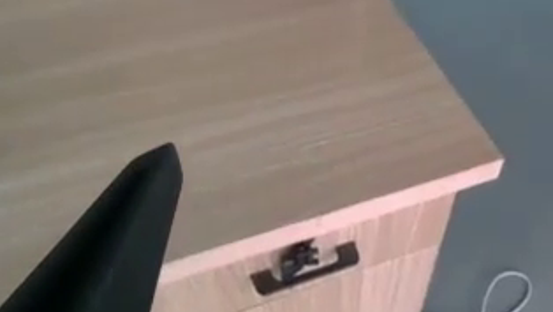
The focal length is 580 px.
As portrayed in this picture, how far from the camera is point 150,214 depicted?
0.107 m

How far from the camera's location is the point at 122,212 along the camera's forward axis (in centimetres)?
10.2

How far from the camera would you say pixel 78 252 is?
0.094m

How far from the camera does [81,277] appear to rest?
3.49 inches
